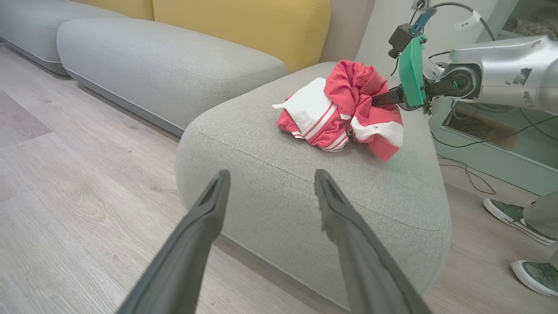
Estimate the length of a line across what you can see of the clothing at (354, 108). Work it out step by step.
True size ≈ 20.1 cm
Endpoints: (289, 97), (401, 117)
Size in pixels = √((401 - 289)² + (117 - 97)²) = 114 px
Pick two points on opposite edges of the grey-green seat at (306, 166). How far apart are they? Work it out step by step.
True size ≈ 52.1 cm
Endpoints: (209, 109), (449, 249)
Size in pixels = √((449 - 209)² + (249 - 109)²) = 278 px
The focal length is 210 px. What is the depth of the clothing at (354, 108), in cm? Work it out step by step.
Depth = focal length × true size / size in pixels = 210 × 20.1 / 114 = 37.0 cm
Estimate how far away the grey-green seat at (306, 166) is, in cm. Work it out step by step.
Depth = focal length × true size / size in pixels = 210 × 52.1 / 278 = 39.4 cm
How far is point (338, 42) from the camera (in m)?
1.22
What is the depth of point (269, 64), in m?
0.94
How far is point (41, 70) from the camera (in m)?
1.27
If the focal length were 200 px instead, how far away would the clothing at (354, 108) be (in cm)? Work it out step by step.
Depth = focal length × true size / size in pixels = 200 × 20.1 / 114 = 35.3 cm
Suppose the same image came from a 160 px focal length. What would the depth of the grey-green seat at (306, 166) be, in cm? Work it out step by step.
Depth = focal length × true size / size in pixels = 160 × 52.1 / 278 = 30.0 cm
